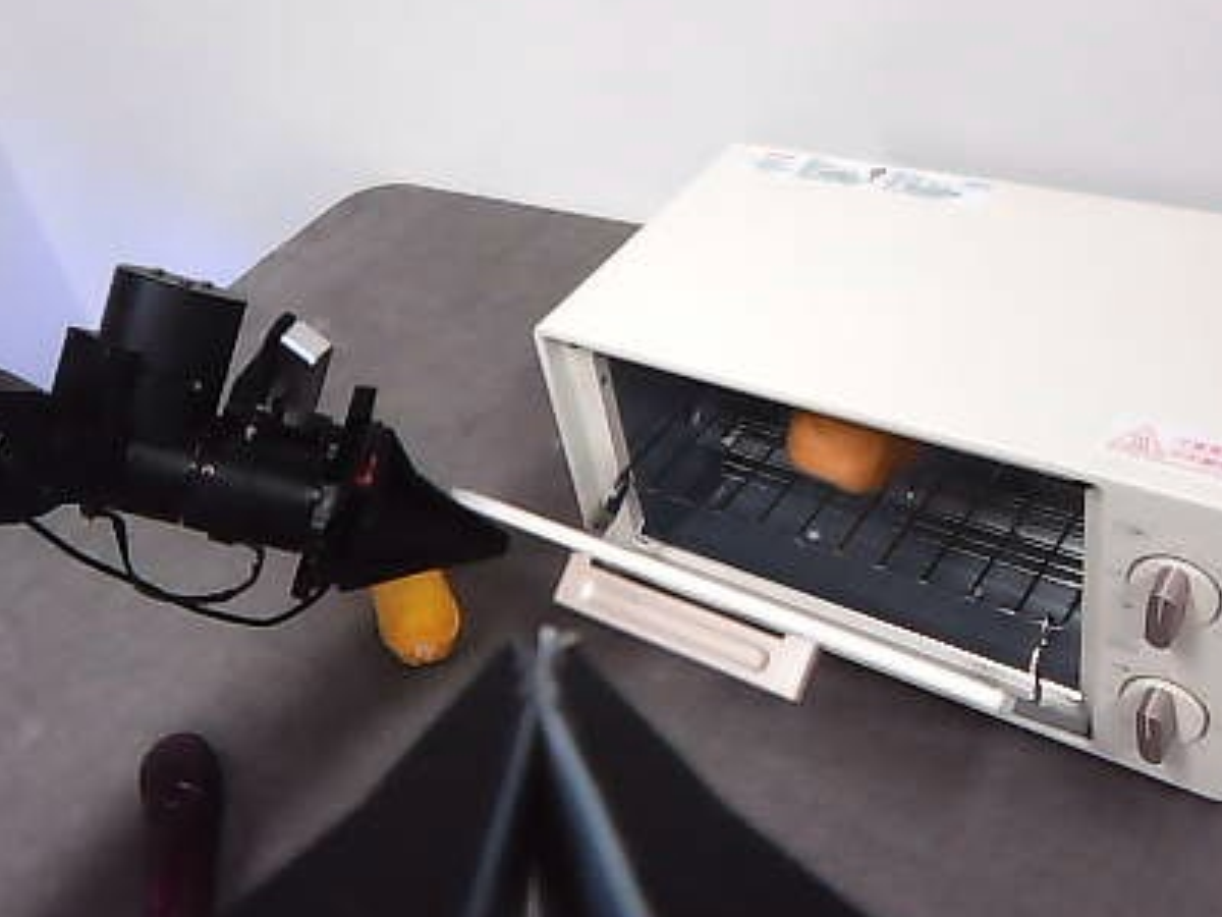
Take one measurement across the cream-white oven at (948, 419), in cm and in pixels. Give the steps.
True size ≈ 26.8 cm
Opposite edges: (903, 680), (991, 180)
Apparent size = √((991 − 903)² + (680 − 180)²) = 508 px
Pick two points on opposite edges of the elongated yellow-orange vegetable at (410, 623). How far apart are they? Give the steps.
True size ≈ 5.0 cm
Opposite edges: (381, 631), (463, 609)
Apparent size = √((463 − 381)² + (631 − 609)²) = 85 px
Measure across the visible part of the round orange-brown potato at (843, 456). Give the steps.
True size ≈ 5.3 cm
Opposite edges: (787, 440), (892, 470)
Apparent size = √((892 − 787)² + (470 − 440)²) = 109 px
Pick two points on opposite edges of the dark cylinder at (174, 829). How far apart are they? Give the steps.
True size ≈ 4.0 cm
Opposite edges: (145, 829), (221, 829)
Apparent size = 221 − 145 = 76 px
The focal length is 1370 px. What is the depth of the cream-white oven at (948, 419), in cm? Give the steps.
Distance = focal length × true size ÷ apparent size = 1370 × 26.8 ÷ 508 = 72.3 cm
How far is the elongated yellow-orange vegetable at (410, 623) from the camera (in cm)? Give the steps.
Distance = focal length × true size ÷ apparent size = 1370 × 5.0 ÷ 85 = 80.6 cm
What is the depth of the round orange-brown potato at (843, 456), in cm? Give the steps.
Distance = focal length × true size ÷ apparent size = 1370 × 5.3 ÷ 109 = 66.6 cm
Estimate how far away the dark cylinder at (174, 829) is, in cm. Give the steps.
Distance = focal length × true size ÷ apparent size = 1370 × 4.0 ÷ 76 = 72.1 cm
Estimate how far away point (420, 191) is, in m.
1.31
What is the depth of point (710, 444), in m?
0.79
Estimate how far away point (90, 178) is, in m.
1.61
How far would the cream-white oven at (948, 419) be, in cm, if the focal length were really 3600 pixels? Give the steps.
Distance = focal length × true size ÷ apparent size = 3600 × 26.8 ÷ 508 = 189.9 cm
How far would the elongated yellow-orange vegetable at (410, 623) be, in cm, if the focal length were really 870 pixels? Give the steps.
Distance = focal length × true size ÷ apparent size = 870 × 5.0 ÷ 85 = 51.2 cm
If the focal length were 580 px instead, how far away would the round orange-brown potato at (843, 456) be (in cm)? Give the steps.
Distance = focal length × true size ÷ apparent size = 580 × 5.3 ÷ 109 = 28.2 cm
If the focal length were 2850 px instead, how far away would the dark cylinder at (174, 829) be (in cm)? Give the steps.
Distance = focal length × true size ÷ apparent size = 2850 × 4.0 ÷ 76 = 150.0 cm
